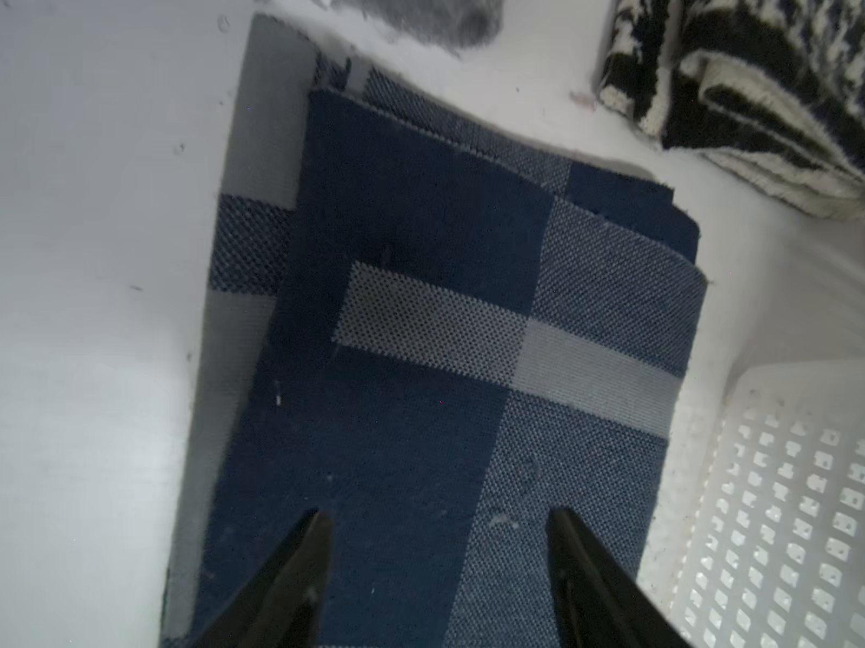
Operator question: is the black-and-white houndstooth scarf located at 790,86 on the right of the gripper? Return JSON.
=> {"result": true}
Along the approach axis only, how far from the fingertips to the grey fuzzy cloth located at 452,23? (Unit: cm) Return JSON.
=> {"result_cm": 11.6}
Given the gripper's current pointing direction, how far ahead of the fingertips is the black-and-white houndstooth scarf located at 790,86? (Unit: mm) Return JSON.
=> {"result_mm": 124}
